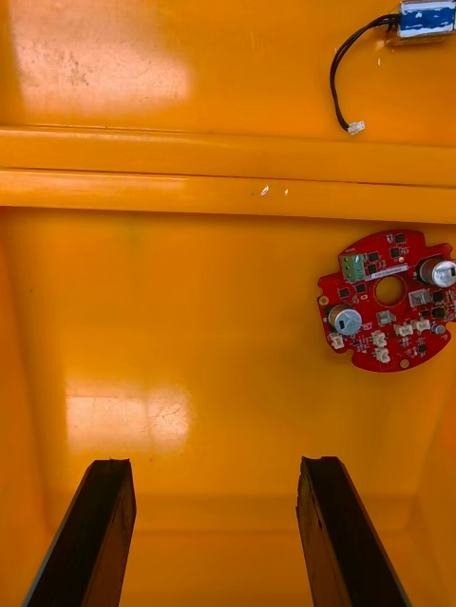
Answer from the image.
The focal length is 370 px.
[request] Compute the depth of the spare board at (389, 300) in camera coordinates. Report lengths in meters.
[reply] 0.240
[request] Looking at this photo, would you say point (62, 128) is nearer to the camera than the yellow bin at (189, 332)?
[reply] Yes.
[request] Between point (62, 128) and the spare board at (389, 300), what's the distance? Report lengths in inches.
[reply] 8.7
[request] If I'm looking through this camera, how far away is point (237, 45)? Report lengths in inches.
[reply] 7.6
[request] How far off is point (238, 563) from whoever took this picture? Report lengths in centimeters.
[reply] 29.0
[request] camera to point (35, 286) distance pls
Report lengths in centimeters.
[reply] 23.4
